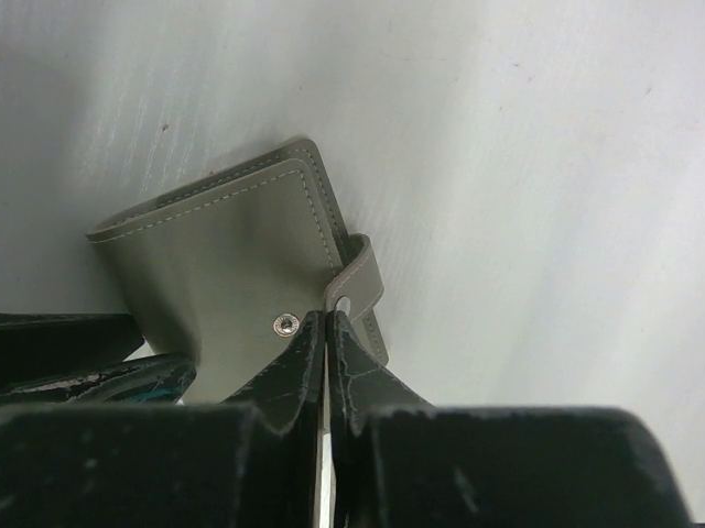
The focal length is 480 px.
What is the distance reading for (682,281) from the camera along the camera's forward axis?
279 millimetres

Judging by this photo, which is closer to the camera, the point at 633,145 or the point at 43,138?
the point at 43,138

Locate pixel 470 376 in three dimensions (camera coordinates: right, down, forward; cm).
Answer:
(5.9, 5.6, 24.0)

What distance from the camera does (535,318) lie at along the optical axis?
9.61 inches

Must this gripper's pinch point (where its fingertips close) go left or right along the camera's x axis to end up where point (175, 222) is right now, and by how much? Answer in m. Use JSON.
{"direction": "left", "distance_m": 0.044}

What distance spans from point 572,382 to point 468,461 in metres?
0.27

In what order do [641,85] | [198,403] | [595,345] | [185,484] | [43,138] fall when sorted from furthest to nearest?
[595,345]
[641,85]
[198,403]
[43,138]
[185,484]

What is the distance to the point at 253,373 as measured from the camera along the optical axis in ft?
0.53

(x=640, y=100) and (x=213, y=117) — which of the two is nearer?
(x=213, y=117)

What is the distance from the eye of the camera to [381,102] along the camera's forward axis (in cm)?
17.8

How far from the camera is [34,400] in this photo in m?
0.10

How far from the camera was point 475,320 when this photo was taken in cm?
22.9

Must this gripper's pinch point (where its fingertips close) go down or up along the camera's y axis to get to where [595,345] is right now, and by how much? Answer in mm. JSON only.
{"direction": "down", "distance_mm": 28}

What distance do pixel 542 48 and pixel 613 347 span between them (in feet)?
0.56

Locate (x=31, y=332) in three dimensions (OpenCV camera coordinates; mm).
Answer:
(-90, 19, 128)

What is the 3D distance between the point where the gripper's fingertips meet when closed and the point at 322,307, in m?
0.008

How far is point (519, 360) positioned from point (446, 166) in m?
0.11

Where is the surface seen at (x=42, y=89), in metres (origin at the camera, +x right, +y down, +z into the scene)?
(-0.092, -0.052, 0.136)

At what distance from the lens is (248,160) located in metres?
0.17

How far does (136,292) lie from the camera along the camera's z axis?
0.479 feet

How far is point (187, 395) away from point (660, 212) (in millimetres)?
247

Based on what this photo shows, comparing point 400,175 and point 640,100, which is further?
point 640,100

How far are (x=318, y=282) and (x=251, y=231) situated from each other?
0.03 meters

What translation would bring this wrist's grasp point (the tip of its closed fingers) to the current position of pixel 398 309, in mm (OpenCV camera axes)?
(29, 3, 61)

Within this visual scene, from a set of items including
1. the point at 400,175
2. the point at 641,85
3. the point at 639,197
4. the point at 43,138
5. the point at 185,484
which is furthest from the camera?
the point at 639,197

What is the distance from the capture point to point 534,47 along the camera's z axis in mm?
195

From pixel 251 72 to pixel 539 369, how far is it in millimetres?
205
